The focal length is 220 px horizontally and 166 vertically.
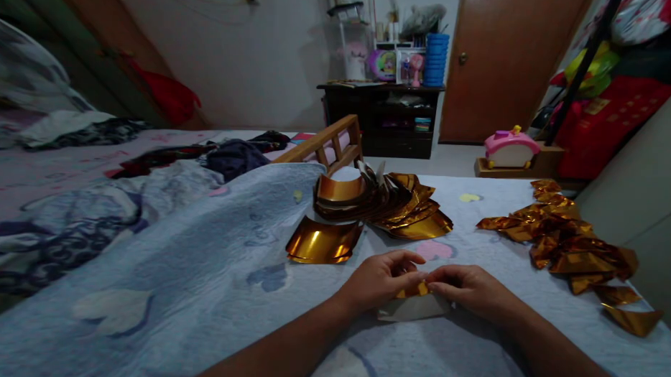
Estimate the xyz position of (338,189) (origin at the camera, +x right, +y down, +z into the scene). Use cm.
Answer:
(0.9, 0.4, 49.4)

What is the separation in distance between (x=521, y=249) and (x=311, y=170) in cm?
62.5

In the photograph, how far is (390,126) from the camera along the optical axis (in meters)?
2.00

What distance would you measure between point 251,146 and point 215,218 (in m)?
0.33

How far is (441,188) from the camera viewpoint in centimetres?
57.9

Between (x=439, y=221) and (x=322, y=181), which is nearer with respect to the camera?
(x=439, y=221)

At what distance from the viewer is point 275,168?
0.62 meters

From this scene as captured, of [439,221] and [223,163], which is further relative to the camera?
[223,163]

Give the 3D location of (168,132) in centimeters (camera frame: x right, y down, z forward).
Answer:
(-88.0, -39.1, 164.1)

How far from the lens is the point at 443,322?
0.803 feet

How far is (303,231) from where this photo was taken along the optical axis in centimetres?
44.6

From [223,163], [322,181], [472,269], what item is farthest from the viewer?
[223,163]

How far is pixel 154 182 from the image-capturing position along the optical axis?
617 mm

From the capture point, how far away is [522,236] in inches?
13.02

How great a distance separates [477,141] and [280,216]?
7.533ft

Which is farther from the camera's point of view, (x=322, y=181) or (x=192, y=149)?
(x=192, y=149)

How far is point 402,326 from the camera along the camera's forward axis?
0.25 m

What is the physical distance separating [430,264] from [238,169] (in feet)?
1.79

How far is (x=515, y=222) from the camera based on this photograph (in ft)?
1.18

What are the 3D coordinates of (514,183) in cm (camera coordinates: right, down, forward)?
(49.2, -2.9, 52.3)

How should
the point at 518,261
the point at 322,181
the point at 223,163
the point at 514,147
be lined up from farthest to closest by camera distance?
the point at 514,147 > the point at 223,163 > the point at 322,181 > the point at 518,261

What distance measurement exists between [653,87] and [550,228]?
91.7cm

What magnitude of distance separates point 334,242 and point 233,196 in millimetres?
236
